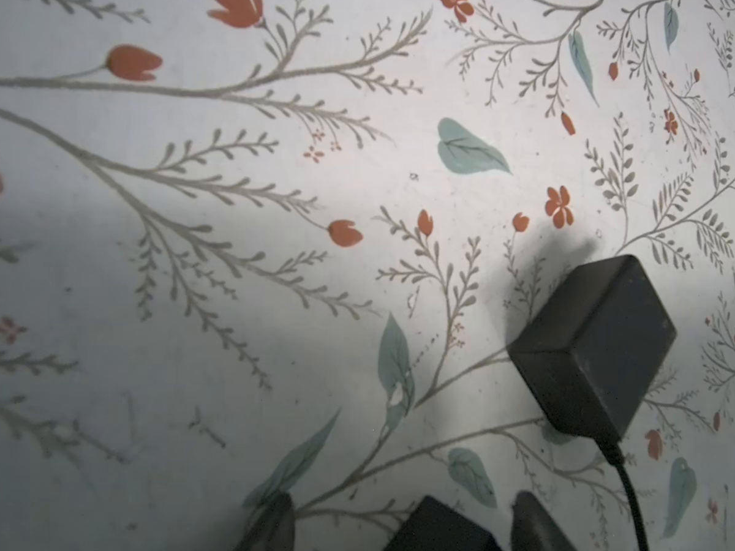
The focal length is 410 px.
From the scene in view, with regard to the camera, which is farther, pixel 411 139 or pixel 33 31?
pixel 411 139

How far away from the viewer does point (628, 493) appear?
0.136 m

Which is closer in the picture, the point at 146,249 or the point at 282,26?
the point at 146,249

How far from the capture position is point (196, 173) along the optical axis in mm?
105

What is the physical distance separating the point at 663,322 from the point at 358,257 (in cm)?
10.8

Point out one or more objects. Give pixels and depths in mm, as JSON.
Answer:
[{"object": "black power adapter", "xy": [594, 352], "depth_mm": 117}]

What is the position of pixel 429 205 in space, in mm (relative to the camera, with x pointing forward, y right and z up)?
(132, 20, 21)

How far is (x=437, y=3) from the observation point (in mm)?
147

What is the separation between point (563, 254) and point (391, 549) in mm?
113

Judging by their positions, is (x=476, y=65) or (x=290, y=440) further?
(x=476, y=65)

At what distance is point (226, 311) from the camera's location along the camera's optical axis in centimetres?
10.2

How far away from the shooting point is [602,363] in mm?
118

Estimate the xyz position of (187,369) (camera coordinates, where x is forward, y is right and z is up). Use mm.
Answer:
(97, -40, -20)

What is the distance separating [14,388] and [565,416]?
14.2cm

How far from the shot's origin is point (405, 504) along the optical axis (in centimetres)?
11.3

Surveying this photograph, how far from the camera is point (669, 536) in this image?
15.6 cm

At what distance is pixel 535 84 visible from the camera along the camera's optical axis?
0.163m

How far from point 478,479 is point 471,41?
0.142m
